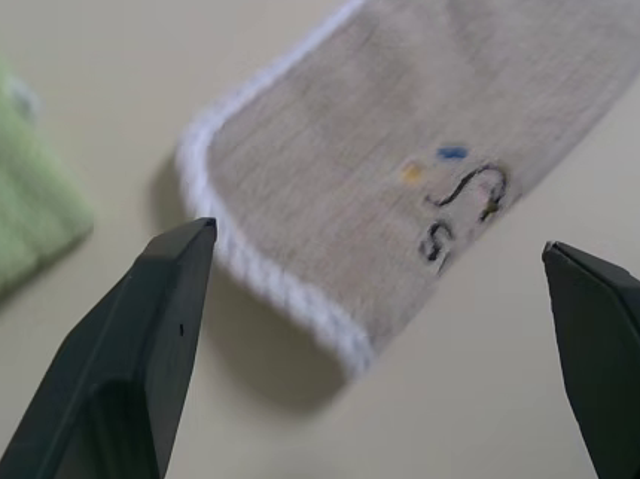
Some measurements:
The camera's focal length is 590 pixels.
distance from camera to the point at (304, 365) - 20.4 centimetres
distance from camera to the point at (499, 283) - 21.5 centimetres
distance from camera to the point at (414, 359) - 20.5 centimetres
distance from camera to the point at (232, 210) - 20.8 centimetres
